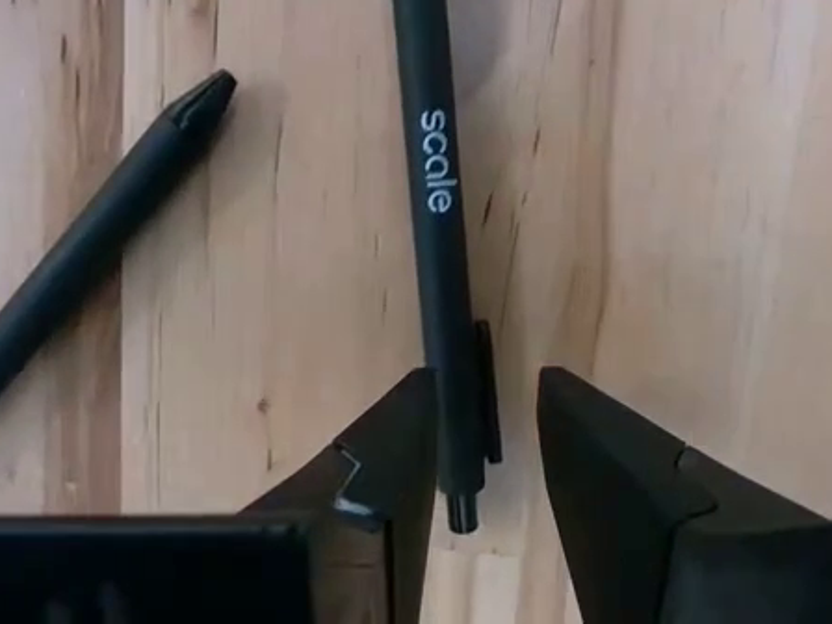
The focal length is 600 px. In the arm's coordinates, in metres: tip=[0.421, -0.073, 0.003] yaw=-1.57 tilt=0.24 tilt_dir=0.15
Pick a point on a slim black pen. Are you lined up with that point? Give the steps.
Slim black pen: pixel (459, 357)
Spot straight below the gripper: (497, 387)
Error right in the picture ≈ -0.007 m
Error up in the picture ≈ 0.007 m
Picture right, in the arm's axes = (cos(yaw), sin(yaw)) = (cos(-1.57), sin(-1.57)) = (0.001, -1.000)
Picture up, in the arm's axes = (-sin(yaw), cos(yaw)) = (1.000, 0.001)
Move = error right · picture right + error up · picture up = -0.007 · (0.001, -1.000) + 0.007 · (1.000, 0.001) = (0.007, 0.007) m
New position = tip + move = (0.421, -0.073) + (0.007, 0.007) = (0.428, -0.066) m
Distance to move = √(0.007² + 0.007²) = 0.010 m
Lined up (within 0.02 m)? 0.010 < 0.02, so yes
